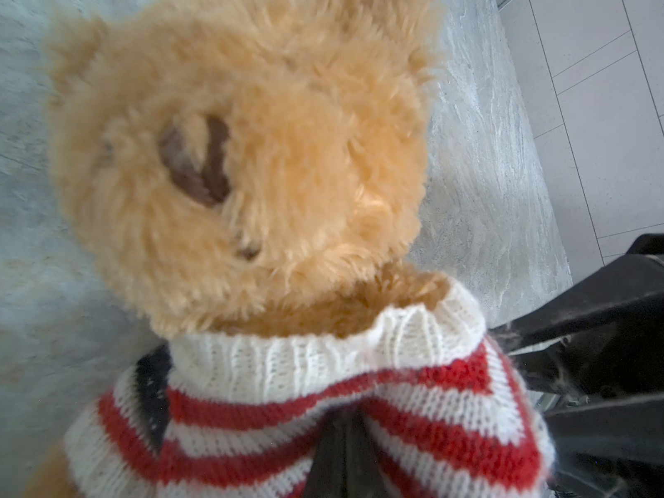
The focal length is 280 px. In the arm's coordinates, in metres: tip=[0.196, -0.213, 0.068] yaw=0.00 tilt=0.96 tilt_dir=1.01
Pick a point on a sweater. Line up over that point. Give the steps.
Sweater: pixel (413, 374)
Spot straight below the gripper: (340, 426)
Gap right in the picture ≈ -0.003 m
Gap up in the picture ≈ 0.016 m
Picture right, in the arm's axes = (cos(yaw), sin(yaw)) = (cos(0.00), sin(0.00)) = (1.000, 0.000)
Picture up, in the arm's axes = (-sin(yaw), cos(yaw)) = (0.000, 1.000)
Move = gap right × picture right + gap up × picture up = -0.003 × (1.000, 0.000) + 0.016 × (0.000, 1.000) = (-0.003, 0.016) m
Target = tip + move = (0.196, -0.213) + (-0.003, 0.016) = (0.193, -0.197) m
Length of the move = √((-0.003)² + 0.016²) = 0.016 m
Already lined up (within 0.02 m)? 0.016 < 0.02, so yes
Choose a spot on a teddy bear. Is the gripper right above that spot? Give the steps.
Teddy bear: pixel (239, 118)
Spot straight below the gripper: (340, 426)
Gap right in the picture ≈ -0.052 m
Gap up in the picture ≈ 0.066 m
Picture right, in the arm's axes = (cos(yaw), sin(yaw)) = (cos(0.00), sin(0.00)) = (1.000, 0.000)
Picture up, in the arm's axes = (-sin(yaw), cos(yaw)) = (0.000, 1.000)
Move = gap right × picture right + gap up × picture up = -0.052 × (1.000, 0.000) + 0.066 × (0.000, 1.000) = (-0.052, 0.066) m
Target = tip + move = (0.196, -0.213) + (-0.052, 0.066) = (0.144, -0.147) m
Length of the move = √((-0.052)² + 0.066²) = 0.084 m
Lined up (within 0.02 m)? 0.084 ≥ 0.02, so no
